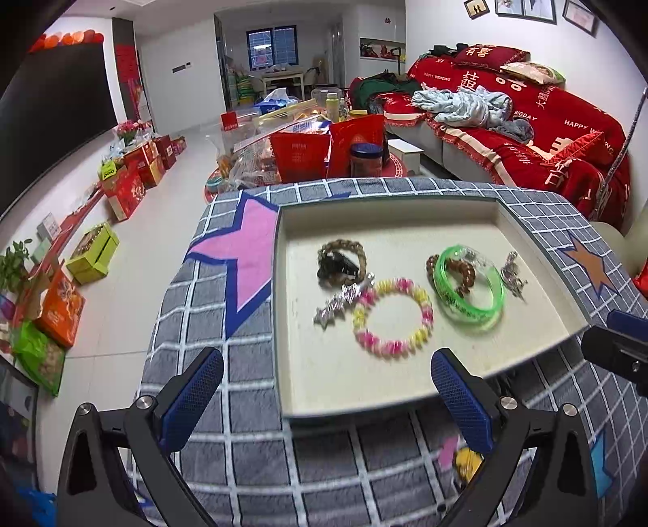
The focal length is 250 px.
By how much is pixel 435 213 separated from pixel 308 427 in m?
0.266

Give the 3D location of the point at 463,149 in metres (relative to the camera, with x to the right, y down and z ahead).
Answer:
(0.750, -0.705, 1.095)

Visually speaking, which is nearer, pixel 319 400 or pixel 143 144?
pixel 319 400

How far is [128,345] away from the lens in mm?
781

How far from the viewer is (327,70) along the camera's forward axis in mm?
4218

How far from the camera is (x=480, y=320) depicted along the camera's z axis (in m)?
0.189

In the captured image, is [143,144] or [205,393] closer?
[205,393]

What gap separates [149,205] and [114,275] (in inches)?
30.76

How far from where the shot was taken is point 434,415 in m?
0.144

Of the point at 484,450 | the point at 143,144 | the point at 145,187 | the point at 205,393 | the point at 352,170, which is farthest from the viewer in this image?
the point at 145,187

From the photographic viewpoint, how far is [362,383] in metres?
0.164

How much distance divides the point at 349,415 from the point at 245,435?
7.3cm

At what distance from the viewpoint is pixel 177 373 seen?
17.0 cm

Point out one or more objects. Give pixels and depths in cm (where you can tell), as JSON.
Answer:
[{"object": "silver brooch", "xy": [512, 278], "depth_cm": 21.0}, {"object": "beige tray", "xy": [527, 349], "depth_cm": 16.5}, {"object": "silver star clip", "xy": [342, 302], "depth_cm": 20.5}, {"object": "red sofa", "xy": [547, 138]}, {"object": "pink-yellow bead bracelet", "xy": [391, 318]}, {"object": "green bangle", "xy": [470, 290]}]

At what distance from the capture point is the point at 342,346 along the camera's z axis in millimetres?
184

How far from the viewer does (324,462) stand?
0.128 metres

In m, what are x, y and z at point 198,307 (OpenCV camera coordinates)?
(-0.122, 0.028, 0.215)

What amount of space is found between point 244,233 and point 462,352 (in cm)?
26.3
